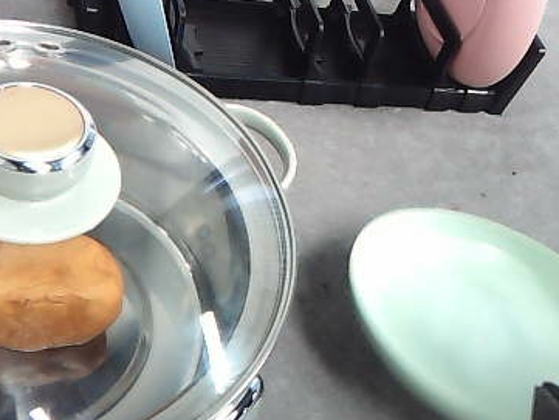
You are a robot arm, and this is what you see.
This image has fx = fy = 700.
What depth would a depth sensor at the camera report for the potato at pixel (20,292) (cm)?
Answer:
32.9
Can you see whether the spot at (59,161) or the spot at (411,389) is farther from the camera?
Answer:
spot at (411,389)
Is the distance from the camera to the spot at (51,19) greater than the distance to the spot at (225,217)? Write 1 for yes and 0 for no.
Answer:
1
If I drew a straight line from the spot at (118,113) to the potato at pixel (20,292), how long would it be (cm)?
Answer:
11.4
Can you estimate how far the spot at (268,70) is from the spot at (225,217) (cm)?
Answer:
28.7
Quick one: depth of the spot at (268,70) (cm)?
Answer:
63.4
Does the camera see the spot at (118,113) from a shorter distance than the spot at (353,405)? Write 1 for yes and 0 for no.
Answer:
1
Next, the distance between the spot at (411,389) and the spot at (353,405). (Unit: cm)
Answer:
4.5
